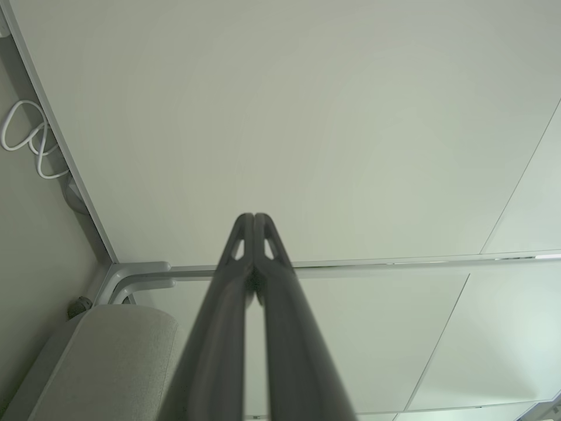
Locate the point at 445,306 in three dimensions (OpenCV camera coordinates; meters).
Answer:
(0.608, 0.356, 1.094)

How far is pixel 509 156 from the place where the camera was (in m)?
0.763

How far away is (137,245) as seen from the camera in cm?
86.7

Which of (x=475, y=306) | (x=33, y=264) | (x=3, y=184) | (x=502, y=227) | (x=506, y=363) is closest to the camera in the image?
(x=3, y=184)

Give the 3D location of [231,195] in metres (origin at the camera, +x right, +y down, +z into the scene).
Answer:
(-0.135, -0.042, 0.783)

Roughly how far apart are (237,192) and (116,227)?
0.386 meters

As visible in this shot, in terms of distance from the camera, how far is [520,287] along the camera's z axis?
3.436 ft

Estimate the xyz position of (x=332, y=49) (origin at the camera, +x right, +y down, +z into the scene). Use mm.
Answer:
(109, -336, 591)

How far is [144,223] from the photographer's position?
2.688ft

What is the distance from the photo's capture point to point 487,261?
97.6 cm

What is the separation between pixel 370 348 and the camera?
1.245 metres

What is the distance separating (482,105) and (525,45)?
139 mm

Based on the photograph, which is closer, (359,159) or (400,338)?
(359,159)

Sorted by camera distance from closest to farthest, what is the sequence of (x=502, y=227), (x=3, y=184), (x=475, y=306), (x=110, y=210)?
(x=3, y=184) < (x=110, y=210) < (x=502, y=227) < (x=475, y=306)

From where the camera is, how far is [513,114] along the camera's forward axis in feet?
2.278

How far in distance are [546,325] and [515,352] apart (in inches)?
7.90

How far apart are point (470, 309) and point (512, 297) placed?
0.489ft

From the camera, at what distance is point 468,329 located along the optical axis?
118.5 cm

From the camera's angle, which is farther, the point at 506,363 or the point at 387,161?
the point at 506,363

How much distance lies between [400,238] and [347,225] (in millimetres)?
180

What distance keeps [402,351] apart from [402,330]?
6.36 inches

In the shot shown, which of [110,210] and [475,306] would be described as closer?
[110,210]

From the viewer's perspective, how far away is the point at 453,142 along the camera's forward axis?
2.400ft
